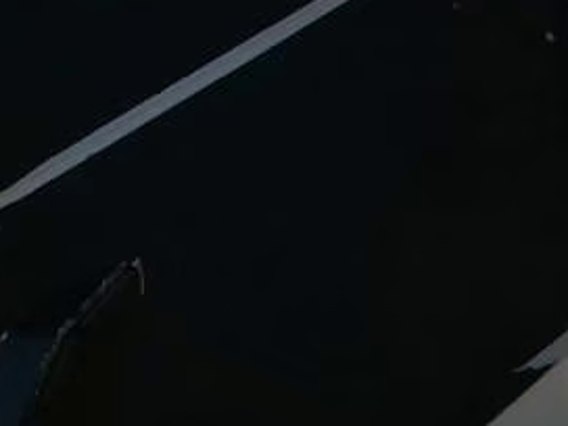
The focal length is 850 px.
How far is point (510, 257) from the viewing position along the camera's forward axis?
3.104 ft

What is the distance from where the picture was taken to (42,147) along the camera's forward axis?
1.168 meters

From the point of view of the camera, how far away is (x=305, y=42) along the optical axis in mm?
1206

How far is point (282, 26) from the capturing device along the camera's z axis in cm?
123.4

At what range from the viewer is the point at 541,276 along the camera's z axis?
0.928 m

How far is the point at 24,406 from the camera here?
0.249ft

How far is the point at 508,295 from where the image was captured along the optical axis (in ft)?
3.023

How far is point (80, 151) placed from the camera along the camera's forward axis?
1151 millimetres

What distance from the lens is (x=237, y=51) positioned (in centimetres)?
121.9
